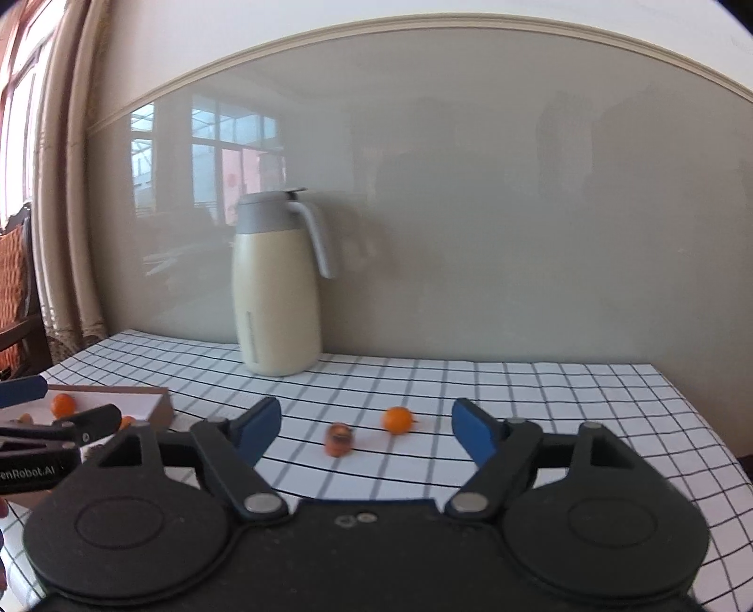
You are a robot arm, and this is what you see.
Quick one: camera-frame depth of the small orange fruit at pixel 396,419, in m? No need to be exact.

0.38m

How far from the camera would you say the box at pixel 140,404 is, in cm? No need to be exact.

39cm

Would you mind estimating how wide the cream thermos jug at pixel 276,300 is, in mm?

128mm

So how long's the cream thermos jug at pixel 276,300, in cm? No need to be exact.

27cm

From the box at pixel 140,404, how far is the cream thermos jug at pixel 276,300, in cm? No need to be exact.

25cm

